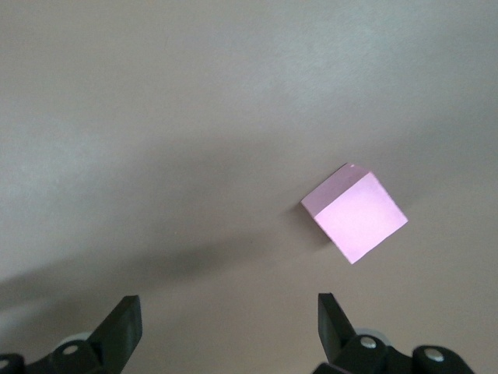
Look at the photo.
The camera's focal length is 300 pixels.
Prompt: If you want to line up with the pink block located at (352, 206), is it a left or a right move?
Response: Right.

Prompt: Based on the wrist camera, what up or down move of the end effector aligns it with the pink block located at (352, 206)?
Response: Up 3.2cm.

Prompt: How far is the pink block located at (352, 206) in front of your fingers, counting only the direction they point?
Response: 10.4cm.

